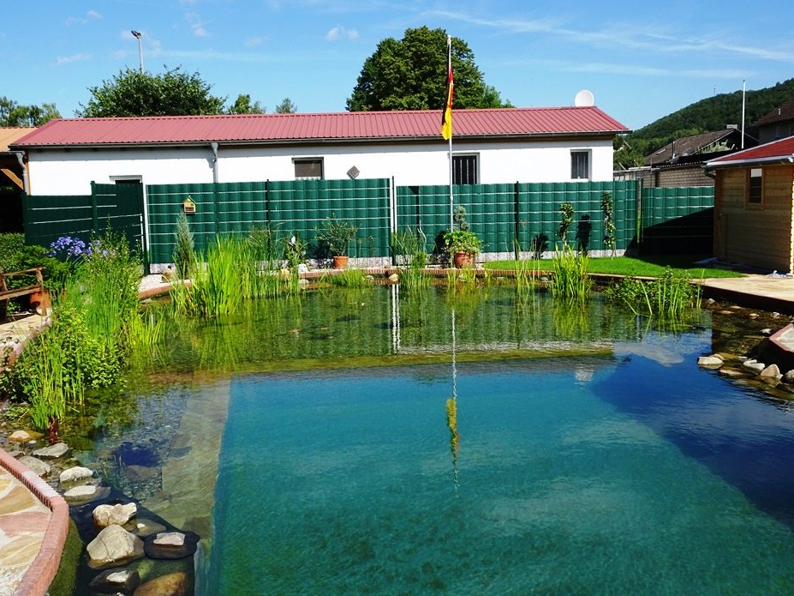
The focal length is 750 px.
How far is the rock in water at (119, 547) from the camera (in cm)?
371.3
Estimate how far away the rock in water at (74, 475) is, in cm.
466.0
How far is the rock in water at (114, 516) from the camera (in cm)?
405.9
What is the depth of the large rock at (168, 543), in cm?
378.5
